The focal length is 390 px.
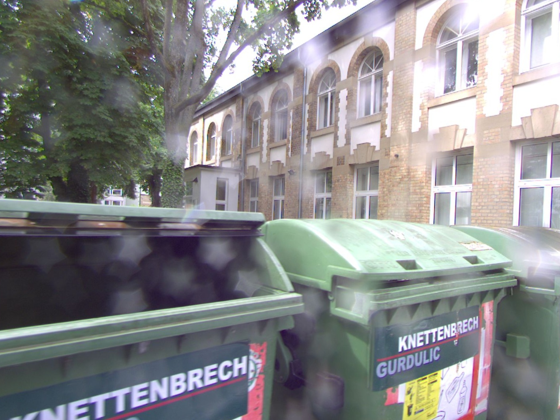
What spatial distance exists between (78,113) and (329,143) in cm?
823

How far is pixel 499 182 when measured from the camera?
858cm

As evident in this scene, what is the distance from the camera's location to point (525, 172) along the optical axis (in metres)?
8.42

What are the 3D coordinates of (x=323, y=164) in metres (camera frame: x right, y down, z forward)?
(1.56, -1.58, 14.05)

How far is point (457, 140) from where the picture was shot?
948 cm

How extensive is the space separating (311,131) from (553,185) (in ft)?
25.9

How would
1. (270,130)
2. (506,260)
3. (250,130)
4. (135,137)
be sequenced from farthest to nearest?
1. (250,130)
2. (270,130)
3. (135,137)
4. (506,260)

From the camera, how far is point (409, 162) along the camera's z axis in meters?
10.6

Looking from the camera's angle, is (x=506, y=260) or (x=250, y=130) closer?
(x=506, y=260)

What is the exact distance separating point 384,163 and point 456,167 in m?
1.93

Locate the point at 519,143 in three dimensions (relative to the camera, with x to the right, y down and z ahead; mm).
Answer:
(5344, -1418, 8776)

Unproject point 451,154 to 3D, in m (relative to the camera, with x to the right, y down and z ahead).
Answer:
(4.30, -1.32, 9.86)

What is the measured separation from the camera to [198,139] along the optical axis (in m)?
23.4

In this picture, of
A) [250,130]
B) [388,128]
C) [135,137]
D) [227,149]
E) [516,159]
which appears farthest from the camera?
[227,149]

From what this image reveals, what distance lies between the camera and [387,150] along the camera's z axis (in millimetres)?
11163

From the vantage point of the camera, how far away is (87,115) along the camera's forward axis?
12608 millimetres

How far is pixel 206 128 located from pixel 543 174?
18154mm

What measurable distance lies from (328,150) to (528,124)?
644cm

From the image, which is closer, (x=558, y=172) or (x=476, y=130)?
(x=558, y=172)

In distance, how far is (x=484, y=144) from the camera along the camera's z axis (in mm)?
8893

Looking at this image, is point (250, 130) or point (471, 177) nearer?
point (471, 177)

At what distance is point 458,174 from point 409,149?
1406mm

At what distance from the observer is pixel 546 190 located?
805cm
